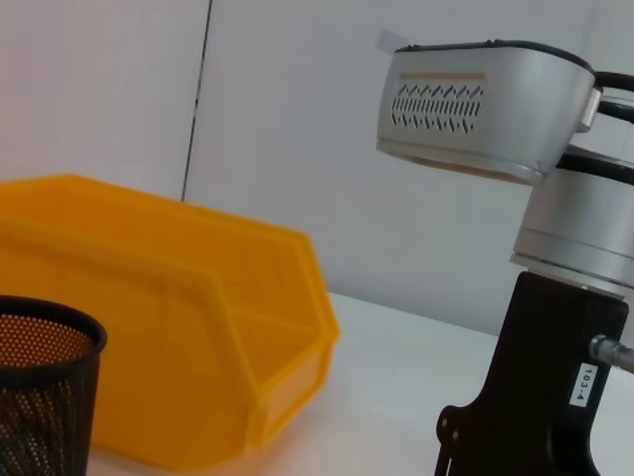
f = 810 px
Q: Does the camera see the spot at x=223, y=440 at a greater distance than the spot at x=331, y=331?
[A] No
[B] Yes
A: [A]
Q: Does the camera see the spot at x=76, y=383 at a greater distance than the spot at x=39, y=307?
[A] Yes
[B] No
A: [B]
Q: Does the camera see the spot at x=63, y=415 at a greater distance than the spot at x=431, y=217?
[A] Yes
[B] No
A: [B]
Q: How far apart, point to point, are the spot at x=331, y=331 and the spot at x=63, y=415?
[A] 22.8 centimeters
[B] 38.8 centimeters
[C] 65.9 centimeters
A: [A]
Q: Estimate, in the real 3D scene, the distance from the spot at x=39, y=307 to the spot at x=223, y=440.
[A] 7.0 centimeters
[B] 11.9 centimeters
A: [B]
